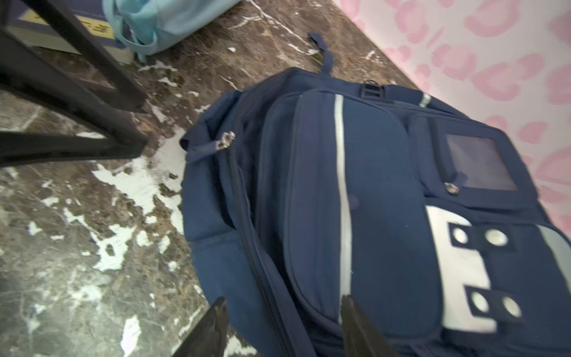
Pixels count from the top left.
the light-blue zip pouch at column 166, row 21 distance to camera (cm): 22.6
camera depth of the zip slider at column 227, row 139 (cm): 15.6
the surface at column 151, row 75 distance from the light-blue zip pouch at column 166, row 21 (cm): 6.3
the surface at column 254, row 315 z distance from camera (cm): 14.3
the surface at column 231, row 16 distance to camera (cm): 33.6
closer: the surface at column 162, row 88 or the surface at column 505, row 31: surface at column 162, row 88
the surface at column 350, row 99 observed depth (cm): 25.8
